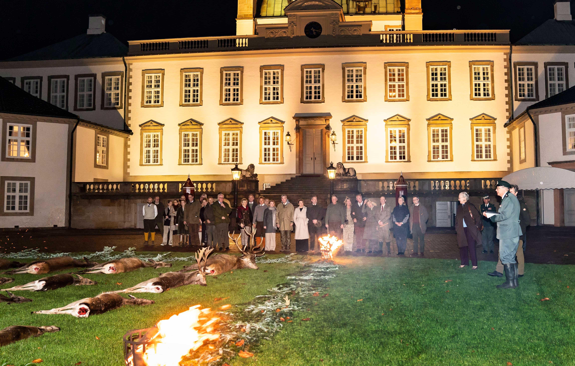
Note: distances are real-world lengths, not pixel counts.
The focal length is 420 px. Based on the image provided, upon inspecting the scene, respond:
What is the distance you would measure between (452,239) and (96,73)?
27.6 m

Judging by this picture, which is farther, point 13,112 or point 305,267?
point 13,112

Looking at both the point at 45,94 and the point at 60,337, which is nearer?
the point at 60,337

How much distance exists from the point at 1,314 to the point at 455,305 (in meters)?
7.18

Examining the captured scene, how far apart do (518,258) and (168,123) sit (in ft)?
86.1

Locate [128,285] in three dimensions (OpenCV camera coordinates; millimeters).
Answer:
(-3225, 2093, 8562)

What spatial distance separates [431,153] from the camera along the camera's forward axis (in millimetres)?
29016

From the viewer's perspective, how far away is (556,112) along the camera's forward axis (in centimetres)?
2402

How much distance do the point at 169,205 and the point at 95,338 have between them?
10841 mm

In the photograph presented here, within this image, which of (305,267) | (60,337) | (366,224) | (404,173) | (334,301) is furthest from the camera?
(404,173)

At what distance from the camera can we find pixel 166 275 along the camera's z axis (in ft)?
27.5

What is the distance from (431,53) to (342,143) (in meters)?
8.71

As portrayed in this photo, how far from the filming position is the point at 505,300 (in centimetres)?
734

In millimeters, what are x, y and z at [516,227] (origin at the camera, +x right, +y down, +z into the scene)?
(4605, 890, 8477)

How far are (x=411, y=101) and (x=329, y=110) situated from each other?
567 cm

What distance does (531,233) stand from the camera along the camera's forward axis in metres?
20.2

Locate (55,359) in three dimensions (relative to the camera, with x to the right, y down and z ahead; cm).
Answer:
(-259, 198, 471)

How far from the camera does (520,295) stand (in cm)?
767

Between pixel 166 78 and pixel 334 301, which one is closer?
pixel 334 301

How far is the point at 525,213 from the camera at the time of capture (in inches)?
494

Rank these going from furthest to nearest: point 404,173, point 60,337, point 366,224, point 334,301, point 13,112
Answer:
point 404,173
point 13,112
point 366,224
point 334,301
point 60,337

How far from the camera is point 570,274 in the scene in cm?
962

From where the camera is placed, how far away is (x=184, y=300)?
286 inches
